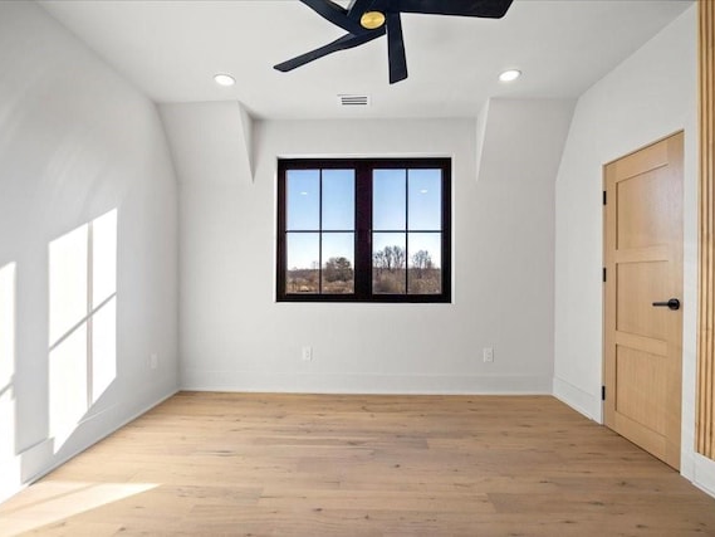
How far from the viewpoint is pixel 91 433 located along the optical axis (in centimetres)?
246

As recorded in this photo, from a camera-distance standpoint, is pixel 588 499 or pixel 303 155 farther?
pixel 303 155

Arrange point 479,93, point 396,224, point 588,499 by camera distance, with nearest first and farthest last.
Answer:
point 588,499
point 479,93
point 396,224

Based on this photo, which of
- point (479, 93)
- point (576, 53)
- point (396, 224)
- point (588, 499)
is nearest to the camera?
point (588, 499)

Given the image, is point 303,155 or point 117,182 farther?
point 303,155

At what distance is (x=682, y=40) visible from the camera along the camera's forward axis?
222 cm

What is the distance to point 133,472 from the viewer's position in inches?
83.9

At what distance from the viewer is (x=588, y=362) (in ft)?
10.2

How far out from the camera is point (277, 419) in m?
2.94

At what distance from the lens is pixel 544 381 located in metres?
3.60

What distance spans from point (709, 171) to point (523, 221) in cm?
164

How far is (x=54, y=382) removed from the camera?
85.4 inches

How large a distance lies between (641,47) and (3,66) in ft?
11.9

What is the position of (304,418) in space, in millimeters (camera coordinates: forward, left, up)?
(2977, 409, -1152)

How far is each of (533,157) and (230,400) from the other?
3419mm

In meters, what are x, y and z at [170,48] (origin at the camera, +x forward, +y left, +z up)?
(2.45, 1.20, 1.41)

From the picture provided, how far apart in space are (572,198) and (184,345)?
3.72m

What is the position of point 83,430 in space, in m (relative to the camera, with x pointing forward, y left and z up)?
(2.39, 1.72, -1.02)

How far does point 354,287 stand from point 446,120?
5.83 ft

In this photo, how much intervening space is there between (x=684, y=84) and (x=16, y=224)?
3643mm

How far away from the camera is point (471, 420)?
2.96 metres

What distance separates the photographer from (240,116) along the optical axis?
330 centimetres

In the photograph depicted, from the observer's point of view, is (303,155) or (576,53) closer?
(576,53)
